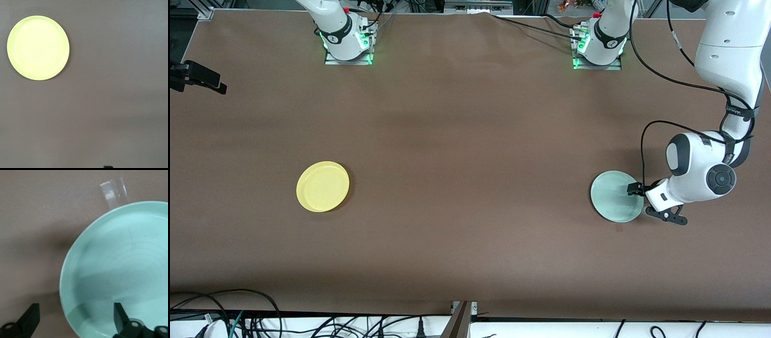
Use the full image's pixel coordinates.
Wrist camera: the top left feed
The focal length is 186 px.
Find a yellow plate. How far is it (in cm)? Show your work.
Position in the image: (38, 47)
Edges: (15, 25), (61, 71)
Span in the image = √((61 - 15)² + (71 - 25)²) = 65 px
True span ≈ 18.7 cm
Depth = focal length × true span / span in the image = 186 × 18.7 / 65 = 53.5 cm
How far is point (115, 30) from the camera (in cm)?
54.7
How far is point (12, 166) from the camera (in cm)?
68.4
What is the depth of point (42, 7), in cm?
53.1
